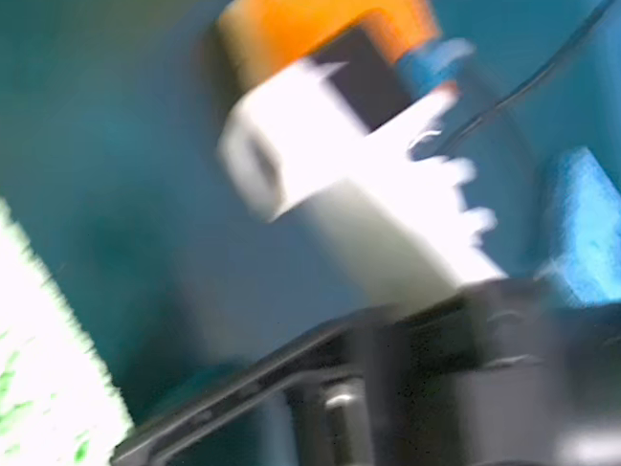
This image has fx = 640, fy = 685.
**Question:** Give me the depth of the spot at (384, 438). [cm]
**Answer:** 18.2

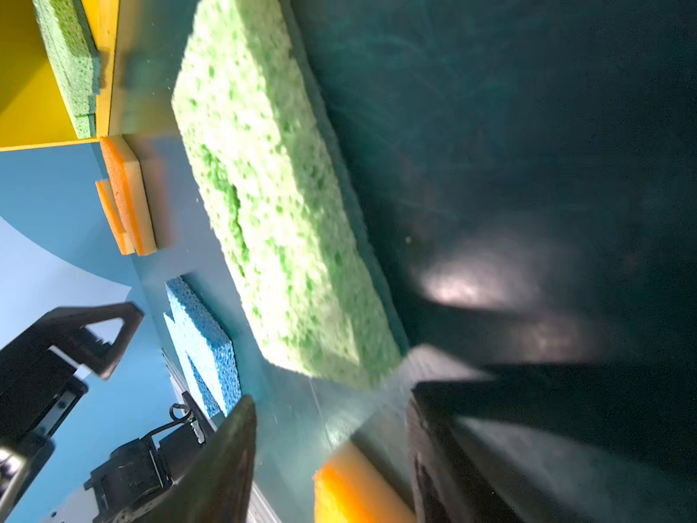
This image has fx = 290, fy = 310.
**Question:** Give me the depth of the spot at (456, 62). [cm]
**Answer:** 5.8

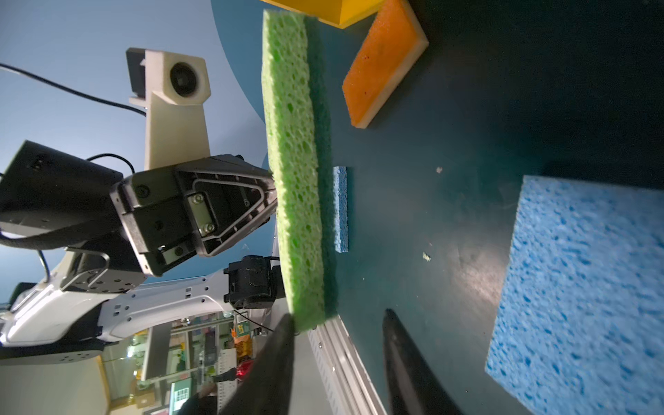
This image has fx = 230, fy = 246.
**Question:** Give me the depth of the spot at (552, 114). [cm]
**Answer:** 13.3

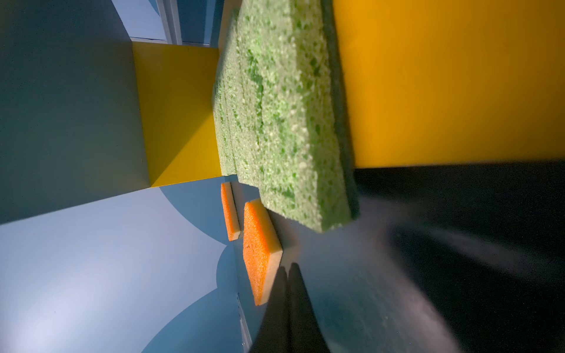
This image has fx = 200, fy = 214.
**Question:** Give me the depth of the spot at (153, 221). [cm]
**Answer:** 56.5

